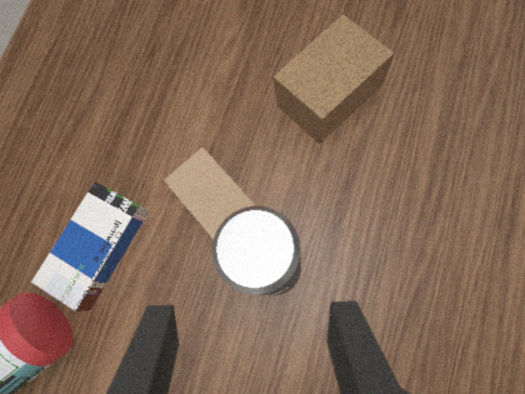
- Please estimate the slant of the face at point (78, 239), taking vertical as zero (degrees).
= 90
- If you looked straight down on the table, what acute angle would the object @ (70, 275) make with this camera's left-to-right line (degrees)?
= 62
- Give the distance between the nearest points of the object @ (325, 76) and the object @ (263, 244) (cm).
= 10.6
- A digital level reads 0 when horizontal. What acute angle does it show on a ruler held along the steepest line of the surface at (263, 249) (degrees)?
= 0
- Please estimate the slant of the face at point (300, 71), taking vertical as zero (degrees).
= 90
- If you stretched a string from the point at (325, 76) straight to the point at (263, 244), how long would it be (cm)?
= 18.8
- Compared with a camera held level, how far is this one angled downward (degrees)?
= 73
